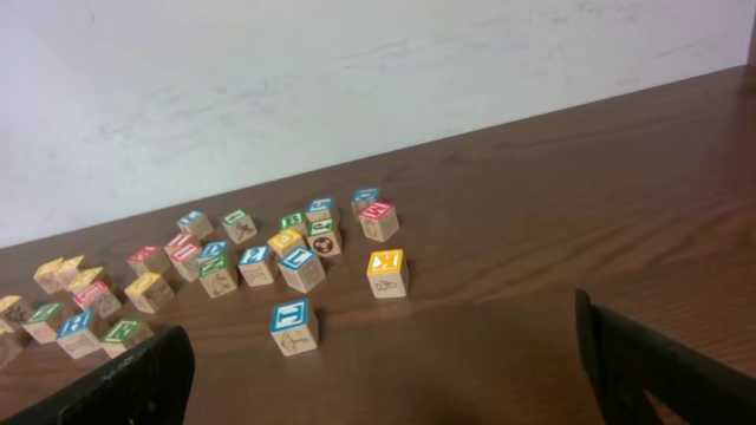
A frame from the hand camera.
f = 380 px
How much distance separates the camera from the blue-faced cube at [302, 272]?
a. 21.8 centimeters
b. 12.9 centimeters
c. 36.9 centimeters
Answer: c
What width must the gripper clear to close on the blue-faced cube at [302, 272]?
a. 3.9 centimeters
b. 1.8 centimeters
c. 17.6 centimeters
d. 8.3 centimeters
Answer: a
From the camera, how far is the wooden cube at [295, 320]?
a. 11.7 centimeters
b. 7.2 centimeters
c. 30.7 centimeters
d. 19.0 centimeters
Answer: c
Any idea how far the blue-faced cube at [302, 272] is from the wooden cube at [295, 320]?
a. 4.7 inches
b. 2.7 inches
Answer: b
